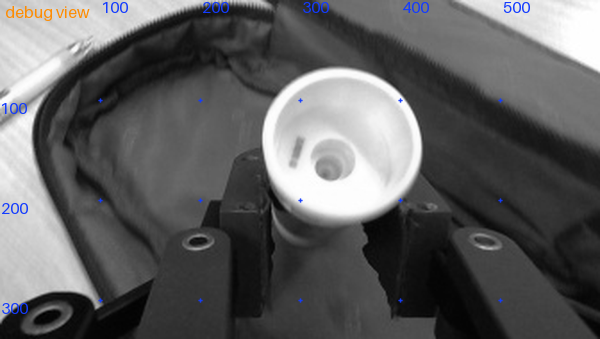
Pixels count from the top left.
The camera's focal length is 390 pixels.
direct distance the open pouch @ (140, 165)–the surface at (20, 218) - 62 mm
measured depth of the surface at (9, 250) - 160 mm
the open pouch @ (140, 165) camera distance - 161 mm
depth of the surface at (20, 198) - 173 mm
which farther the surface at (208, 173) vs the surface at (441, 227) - The surface at (208, 173)
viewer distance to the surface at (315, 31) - 172 mm
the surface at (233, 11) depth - 182 mm
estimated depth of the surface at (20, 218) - 167 mm
